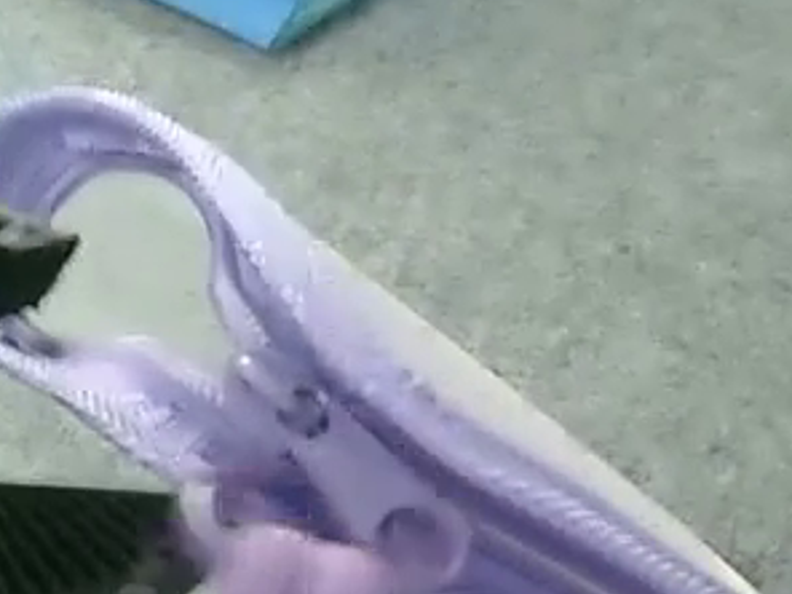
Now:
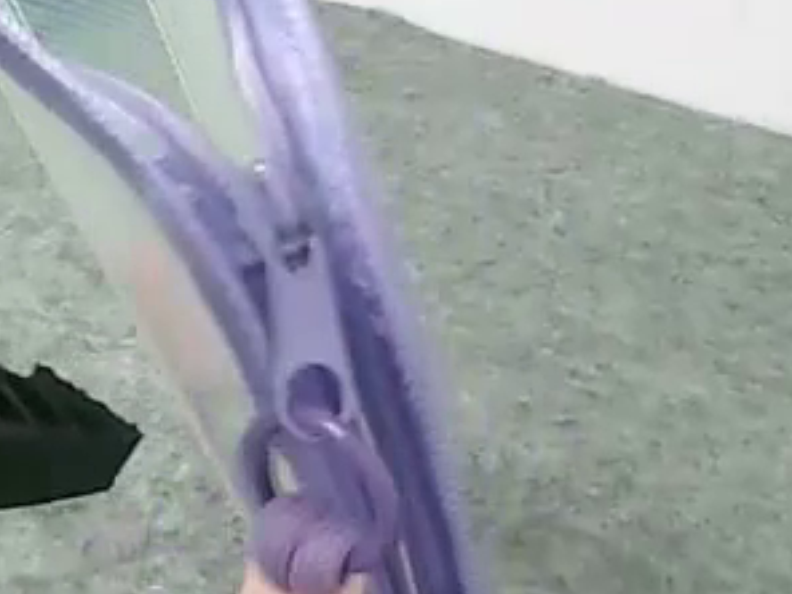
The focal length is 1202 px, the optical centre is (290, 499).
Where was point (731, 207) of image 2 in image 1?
out of view
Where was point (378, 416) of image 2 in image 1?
moved
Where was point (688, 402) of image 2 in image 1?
out of view
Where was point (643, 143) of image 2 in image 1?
out of view
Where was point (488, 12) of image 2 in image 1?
out of view
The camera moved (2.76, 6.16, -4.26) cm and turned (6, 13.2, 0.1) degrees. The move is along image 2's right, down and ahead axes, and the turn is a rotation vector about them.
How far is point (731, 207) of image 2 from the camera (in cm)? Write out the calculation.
In image 1: out of view, so can't triangulate
Estimated depth ≈ 45.9 cm
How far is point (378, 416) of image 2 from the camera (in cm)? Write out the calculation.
In image 1: it moved, so can't triangulate
Estimated depth ≈ 13.9 cm
